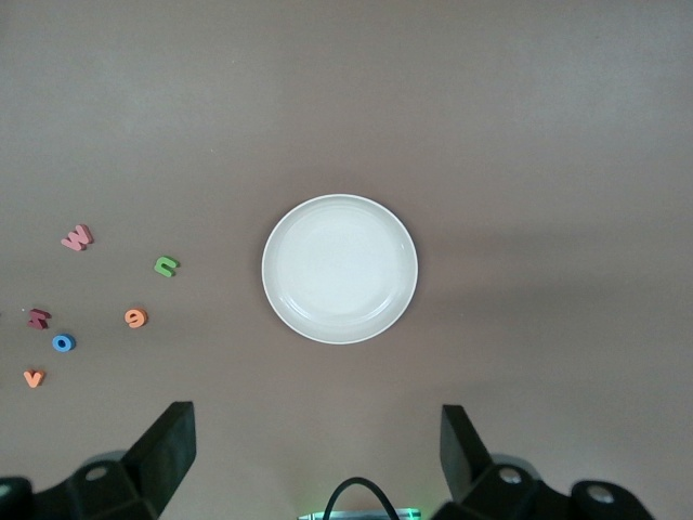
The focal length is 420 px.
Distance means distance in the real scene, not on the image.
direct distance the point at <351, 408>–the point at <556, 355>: 30 cm
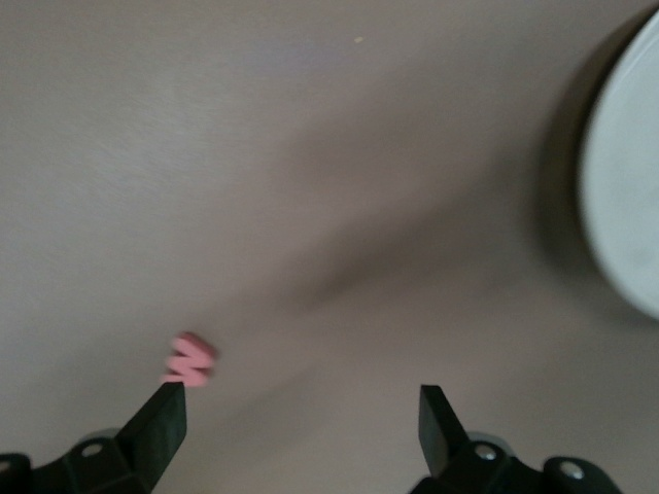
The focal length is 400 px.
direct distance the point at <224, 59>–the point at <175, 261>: 12 cm
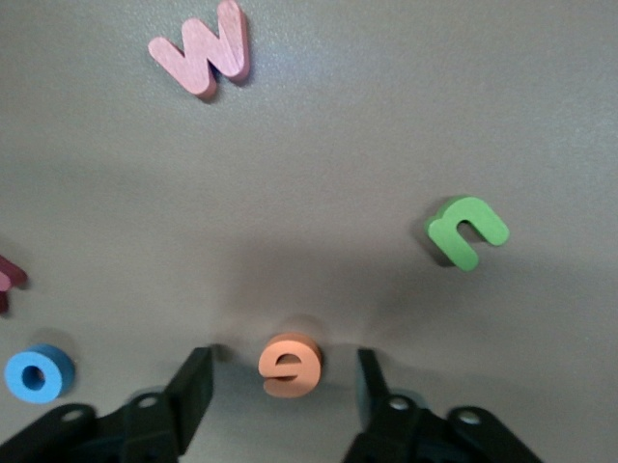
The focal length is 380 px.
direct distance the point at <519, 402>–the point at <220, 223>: 14 cm
